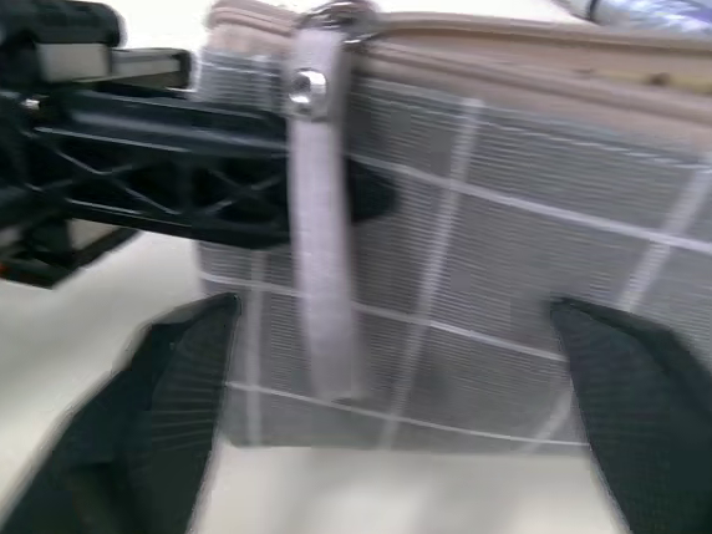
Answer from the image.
Given the spot at 245,438 and the spot at 621,214, the farther one from the lens is the spot at 245,438.
Relative to the camera, the spot at 288,90 sits at a depth of 9 centimeters.
Comparing how far the spot at 319,92 and the spot at 514,320 are from the camera, the farther is the spot at 514,320.
The photo places the spot at 118,182 at a depth of 10 centimeters.
